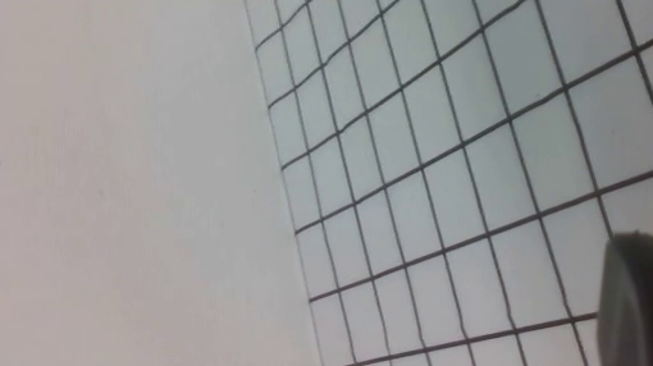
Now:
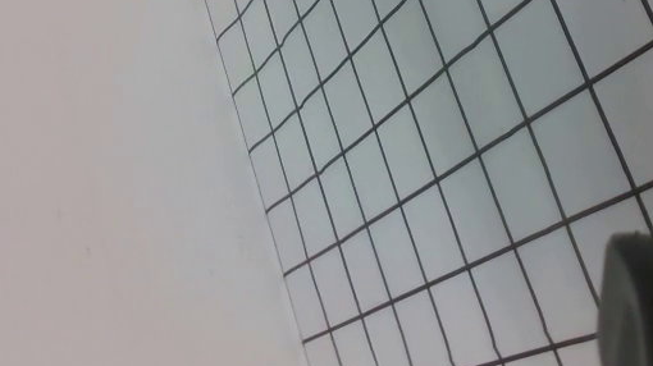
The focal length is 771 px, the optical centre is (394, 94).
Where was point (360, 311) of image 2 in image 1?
[371, 273]
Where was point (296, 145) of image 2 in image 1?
[318, 102]
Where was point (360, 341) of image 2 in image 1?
[369, 303]
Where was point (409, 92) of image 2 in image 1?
[440, 53]
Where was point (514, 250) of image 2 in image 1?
[539, 219]
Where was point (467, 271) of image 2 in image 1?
[487, 239]
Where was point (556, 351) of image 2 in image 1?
[574, 324]
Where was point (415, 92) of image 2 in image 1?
[447, 54]
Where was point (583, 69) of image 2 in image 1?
[630, 38]
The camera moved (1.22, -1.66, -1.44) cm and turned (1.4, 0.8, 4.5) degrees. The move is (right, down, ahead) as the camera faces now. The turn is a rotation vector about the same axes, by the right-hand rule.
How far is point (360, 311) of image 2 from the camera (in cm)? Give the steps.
In image 1: (371, 273)
Lens distortion: small
Without the rotation = (371, 273) rotated by (-1.4, -0.8, -4.5) degrees = (375, 295)
Parallax in y = 295 - 311 = -16 px
Pixels from centre = 295 - 94 = 201 px
Depth = (focal length * move down - pixels from centre * move ahead) / parallax = (771 * (-1.66) - 201 * (-1.44)) / (-16) = (-1279.86 - (-289.44)) / (-16) = -990.42 / (-16) = 61.9 cm
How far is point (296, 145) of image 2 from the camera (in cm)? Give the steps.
In image 1: (318, 102)
Lens distortion: small
Without the rotation = (318, 102) rotated by (-1.4, -0.8, -4.5) degrees = (309, 127)
Parallax in y = 127 - 145 = -18 px
Pixels from centre = 127 - 94 = 33 px
Depth = (focal length * move down - pixels from centre * move ahead) / parallax = (771 * (-1.66) - 33 * (-1.44)) / (-18) = (-1279.86 - (-47.52)) / (-18) = -1232.34 / (-18) = 68.5 cm
